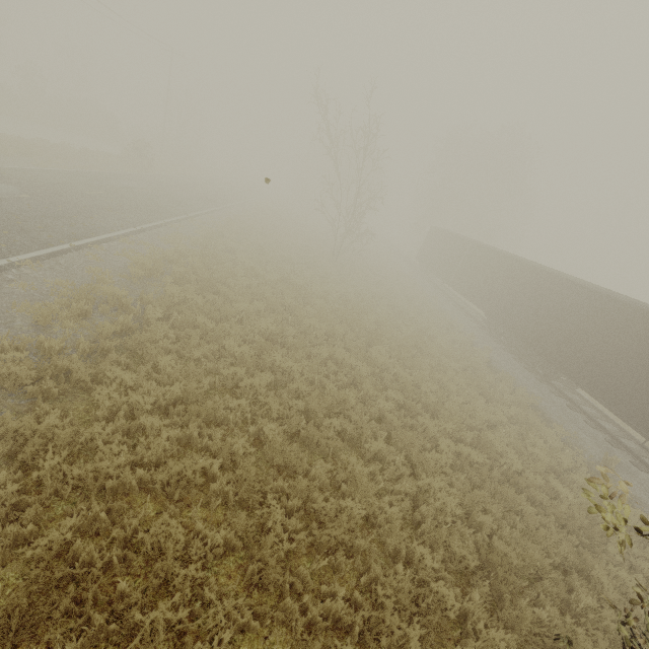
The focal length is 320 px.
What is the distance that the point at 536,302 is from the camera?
16.9 meters

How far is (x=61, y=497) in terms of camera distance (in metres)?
4.62

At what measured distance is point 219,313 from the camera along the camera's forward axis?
1066 centimetres

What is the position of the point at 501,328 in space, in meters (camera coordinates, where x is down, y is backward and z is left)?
(0.21, -19.61, -10.69)

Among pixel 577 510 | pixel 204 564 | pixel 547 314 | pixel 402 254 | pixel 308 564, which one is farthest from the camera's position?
pixel 402 254

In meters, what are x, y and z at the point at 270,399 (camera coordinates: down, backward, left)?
(1.66, -7.22, 1.21)

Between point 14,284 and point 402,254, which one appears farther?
point 402,254

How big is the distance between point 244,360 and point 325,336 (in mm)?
3980

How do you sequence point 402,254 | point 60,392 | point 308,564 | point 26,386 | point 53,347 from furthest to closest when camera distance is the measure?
point 402,254, point 53,347, point 60,392, point 26,386, point 308,564

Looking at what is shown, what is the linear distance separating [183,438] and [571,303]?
16867mm

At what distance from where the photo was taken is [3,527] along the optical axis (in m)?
4.09

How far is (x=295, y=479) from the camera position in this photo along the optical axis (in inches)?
240

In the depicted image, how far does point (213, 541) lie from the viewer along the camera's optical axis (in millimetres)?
4555

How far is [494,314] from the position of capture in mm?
19734

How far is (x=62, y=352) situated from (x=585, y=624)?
36.7 feet

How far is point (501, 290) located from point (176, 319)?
18.5m

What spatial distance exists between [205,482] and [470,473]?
20.7ft

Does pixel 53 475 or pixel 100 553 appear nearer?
pixel 100 553

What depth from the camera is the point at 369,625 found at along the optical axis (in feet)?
14.7

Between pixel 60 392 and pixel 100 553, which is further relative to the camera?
pixel 60 392

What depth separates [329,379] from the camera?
10062 millimetres

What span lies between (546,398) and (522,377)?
1572mm

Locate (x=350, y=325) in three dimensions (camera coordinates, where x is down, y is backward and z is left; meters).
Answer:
(0.02, -13.95, -1.11)
